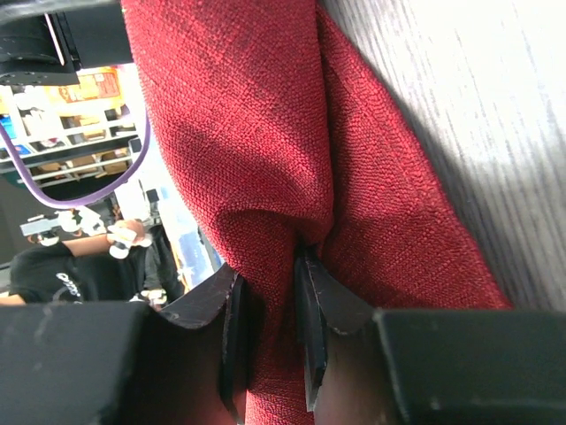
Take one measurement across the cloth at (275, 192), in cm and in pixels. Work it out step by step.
Actual span ≈ 6.3 cm
Edges: (196, 218), (419, 147)
Span in the image = √((419 − 196)² + (218 − 147)²) = 234 px
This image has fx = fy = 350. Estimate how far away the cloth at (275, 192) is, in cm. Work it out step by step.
Distance = focal length × actual span ÷ span in the image = 350 × 6.3 ÷ 234 = 9.4 cm
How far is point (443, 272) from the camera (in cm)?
8.3
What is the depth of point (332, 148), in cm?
11.0
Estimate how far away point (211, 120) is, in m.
0.10
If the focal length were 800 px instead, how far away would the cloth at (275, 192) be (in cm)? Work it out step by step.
Distance = focal length × actual span ÷ span in the image = 800 × 6.3 ÷ 234 = 21.5 cm
